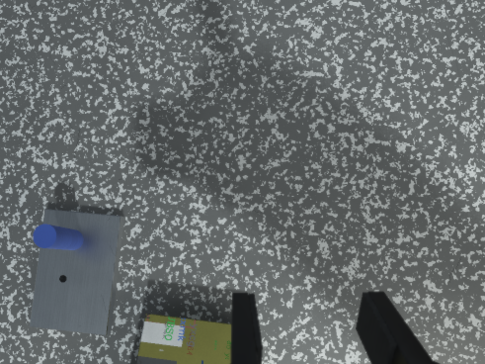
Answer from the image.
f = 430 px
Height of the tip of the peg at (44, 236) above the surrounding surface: 4 cm
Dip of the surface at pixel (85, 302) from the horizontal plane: 0°
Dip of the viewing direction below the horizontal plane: 79°
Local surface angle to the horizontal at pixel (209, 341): 19°
